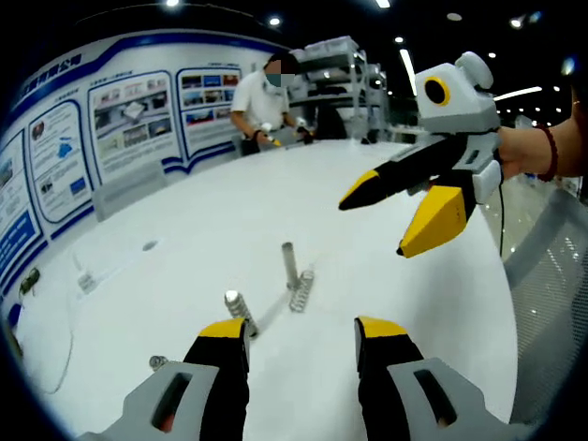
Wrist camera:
How far is the surface at (243, 216) from me, looking through this camera? roughly 16 inches
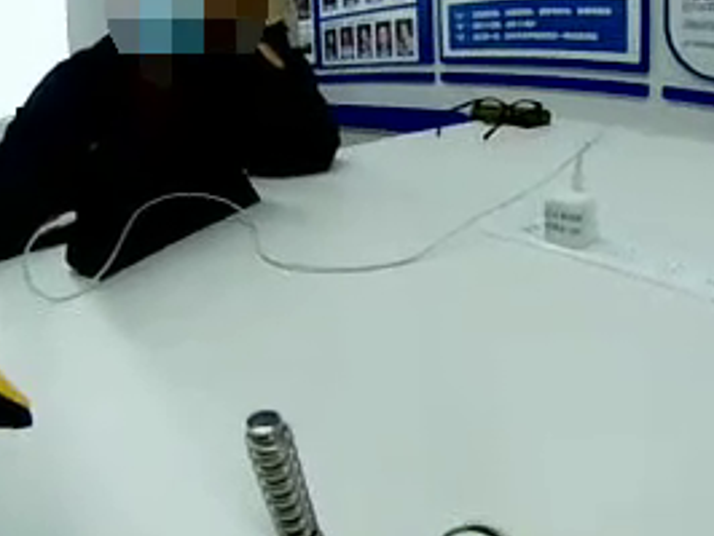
How far is the surface at (578, 456) from me, looking through this camera? roughly 8 inches
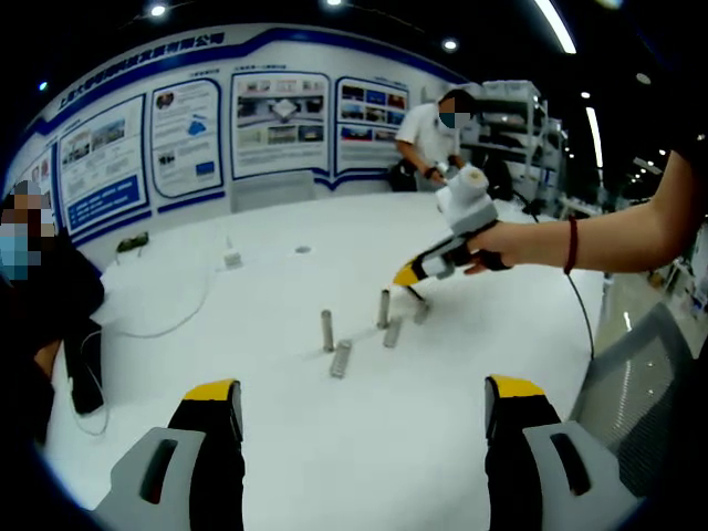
How far is the surface at (352, 123) from me, looking through this camera? roughly 83 inches
